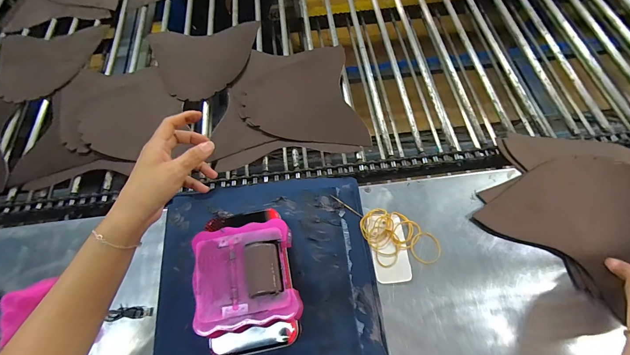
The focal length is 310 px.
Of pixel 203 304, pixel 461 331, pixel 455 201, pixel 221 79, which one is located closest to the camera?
pixel 203 304

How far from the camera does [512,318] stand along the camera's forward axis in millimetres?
419

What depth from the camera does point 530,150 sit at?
21.16 inches

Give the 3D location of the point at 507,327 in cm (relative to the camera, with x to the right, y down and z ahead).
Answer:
(25.9, 20.2, 41.3)

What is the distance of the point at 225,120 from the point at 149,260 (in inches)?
11.09

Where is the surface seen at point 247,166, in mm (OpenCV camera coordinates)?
(-122, -19, 550)

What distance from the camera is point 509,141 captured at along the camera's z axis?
1.823 ft

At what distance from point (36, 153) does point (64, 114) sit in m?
0.087

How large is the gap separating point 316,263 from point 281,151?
22.5 cm

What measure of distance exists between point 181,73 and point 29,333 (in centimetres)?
53.1

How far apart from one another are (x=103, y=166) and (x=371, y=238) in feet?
1.668

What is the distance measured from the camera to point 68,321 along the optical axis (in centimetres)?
29.5

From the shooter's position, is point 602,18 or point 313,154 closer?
point 313,154

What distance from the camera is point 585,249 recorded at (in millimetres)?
438

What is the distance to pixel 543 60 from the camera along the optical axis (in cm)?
65.0

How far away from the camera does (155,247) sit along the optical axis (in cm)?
46.5

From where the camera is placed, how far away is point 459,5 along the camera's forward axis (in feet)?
2.533

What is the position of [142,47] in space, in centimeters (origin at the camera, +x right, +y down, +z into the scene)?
(-40.7, -30.5, 71.5)

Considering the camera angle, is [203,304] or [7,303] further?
[7,303]

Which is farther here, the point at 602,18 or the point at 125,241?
the point at 602,18

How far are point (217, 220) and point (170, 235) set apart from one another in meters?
0.133

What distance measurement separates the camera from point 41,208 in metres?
0.524

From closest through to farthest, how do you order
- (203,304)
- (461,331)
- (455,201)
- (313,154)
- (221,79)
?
1. (203,304)
2. (461,331)
3. (455,201)
4. (313,154)
5. (221,79)
